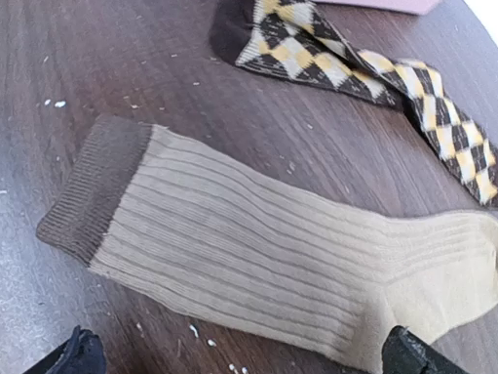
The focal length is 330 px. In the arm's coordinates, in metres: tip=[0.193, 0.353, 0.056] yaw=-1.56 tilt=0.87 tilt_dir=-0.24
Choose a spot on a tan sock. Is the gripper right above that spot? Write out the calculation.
Tan sock: pixel (239, 250)
Where the gripper would land: (214, 342)
Offset right in the picture ≈ 0.011 m
Offset up in the picture ≈ 0.042 m
Picture right, in the arm's axes = (cos(yaw), sin(yaw)) = (cos(-1.56), sin(-1.56)) = (0.011, -1.000)
Picture up, in the arm's axes = (-sin(yaw), cos(yaw)) = (1.000, 0.011)
Move = offset right × picture right + offset up × picture up = 0.011 × (0.011, -1.000) + 0.042 × (1.000, 0.011) = (0.042, -0.011) m
New position = tip + move = (0.193, 0.353) + (0.042, -0.011) = (0.235, 0.342) m
Length of the move = √(0.042² + (-0.011)²) = 0.043 m
Lined up (within 0.02 m)? 0.043 ≥ 0.02, so no
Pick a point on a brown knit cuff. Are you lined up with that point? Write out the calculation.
Brown knit cuff: pixel (77, 222)
Where the gripper would land: (214, 342)
Offset right in the picture ≈ -0.061 m
Offset up in the picture ≈ 0.049 m
Picture right, in the arm's axes = (cos(yaw), sin(yaw)) = (cos(-1.56), sin(-1.56)) = (0.011, -1.000)
Picture up, in the arm's axes = (-sin(yaw), cos(yaw)) = (1.000, 0.011)
Move = offset right × picture right + offset up × picture up = -0.061 × (0.011, -1.000) + 0.049 × (1.000, 0.011) = (0.048, 0.062) m
New position = tip + move = (0.193, 0.353) + (0.048, 0.062) = (0.241, 0.415) m
Length of the move = √(0.048² + 0.062²) = 0.078 m
Lined up (within 0.02 m)? 0.078 ≥ 0.02, so no
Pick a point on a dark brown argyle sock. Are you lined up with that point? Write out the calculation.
Dark brown argyle sock: pixel (269, 31)
Where the gripper would land: (214, 342)
Offset right in the picture ≈ 0.032 m
Offset up in the picture ≈ 0.179 m
Picture right, in the arm's axes = (cos(yaw), sin(yaw)) = (cos(-1.56), sin(-1.56)) = (0.011, -1.000)
Picture up, in the arm's axes = (-sin(yaw), cos(yaw)) = (1.000, 0.011)
Move = offset right × picture right + offset up × picture up = 0.032 × (0.011, -1.000) + 0.179 × (1.000, 0.011) = (0.179, -0.030) m
New position = tip + move = (0.193, 0.353) + (0.179, -0.030) = (0.372, 0.323) m
Length of the move = √(0.179² + (-0.030)²) = 0.181 m
Lined up (within 0.02 m)? 0.181 ≥ 0.02, so no
